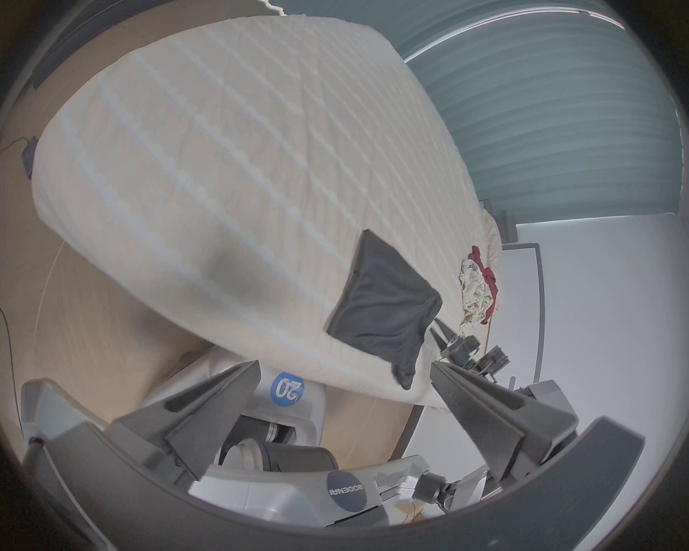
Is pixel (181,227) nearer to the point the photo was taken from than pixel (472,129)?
Yes

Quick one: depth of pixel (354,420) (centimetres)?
About 117.4 cm

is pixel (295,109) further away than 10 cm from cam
Yes

